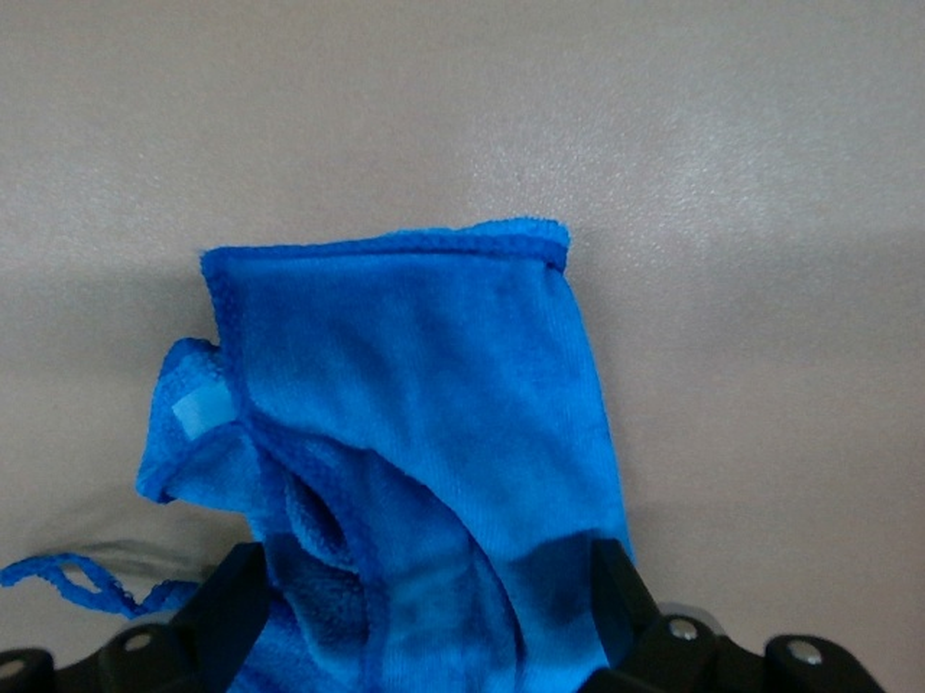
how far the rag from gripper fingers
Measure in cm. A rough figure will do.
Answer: 5 cm
